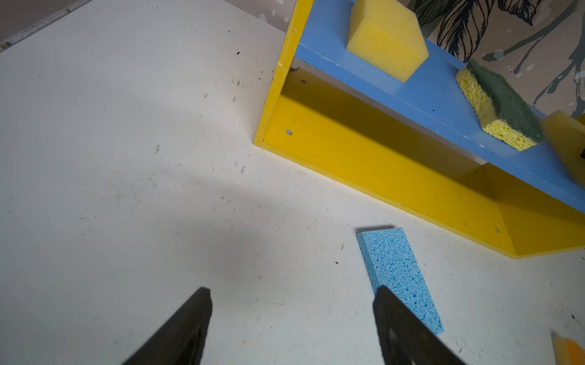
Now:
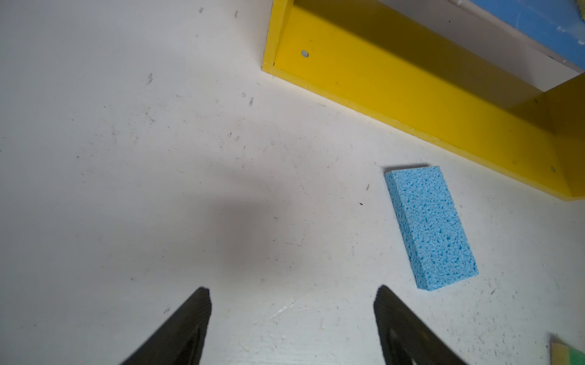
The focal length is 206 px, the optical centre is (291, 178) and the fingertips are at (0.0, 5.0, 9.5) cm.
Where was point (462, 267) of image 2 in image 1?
[429, 324]
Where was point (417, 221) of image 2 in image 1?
[386, 279]
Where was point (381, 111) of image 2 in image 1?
[351, 180]
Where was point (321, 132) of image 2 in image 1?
[302, 197]
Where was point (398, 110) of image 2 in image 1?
[365, 179]
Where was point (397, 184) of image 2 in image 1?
[367, 244]
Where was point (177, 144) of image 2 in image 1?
[175, 207]
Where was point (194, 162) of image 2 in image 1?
[188, 224]
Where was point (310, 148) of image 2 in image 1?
[291, 211]
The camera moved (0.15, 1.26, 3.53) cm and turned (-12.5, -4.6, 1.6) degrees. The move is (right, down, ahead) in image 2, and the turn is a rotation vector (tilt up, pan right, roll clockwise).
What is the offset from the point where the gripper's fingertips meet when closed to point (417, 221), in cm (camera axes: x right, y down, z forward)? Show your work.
Same point in image 1: (386, 279)
Lens distortion: small
With the camera's turn undone = (386, 279) rotated by (12.5, 4.6, -1.6) degrees = (401, 228)
Disparity in x = 401 − 417 = -16 px
Pixels from centre = 401 − 291 = 110 px
Depth = (focal length × move right − pixels from centre × move ahead) ÷ disparity = (206 × 0.15 − 110 × 3.53) ÷ (-16) = (30.9 − 388.3) ÷ (-16) = -357.4 ÷ (-16) = 22.3 cm
Right of the camera ≈ 13.7 cm
Down from the camera ≈ 4.4 cm
From the fingertips = (right, down, depth) − fingertips = (13.7, 4.4, 22.3) − (0.0, 5.0, 9.5) = (13.7, -0.6, 12.8) cm
Between the fingers? no
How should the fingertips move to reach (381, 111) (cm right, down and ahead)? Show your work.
Same point in image 1: (351, 180)
Lens distortion: small, but non-square pixels can throw off triangulation
Estimated depth ≈ 25.9 cm
Right of the camera ≈ 11.3 cm
Down from the camera ≈ -7.9 cm
From the fingertips = (right, down, depth) − fingertips = (11.3, -7.9, 25.9) − (0.0, 5.0, 9.5) = (11.3, -12.9, 16.4) cm
Between the fingers? no
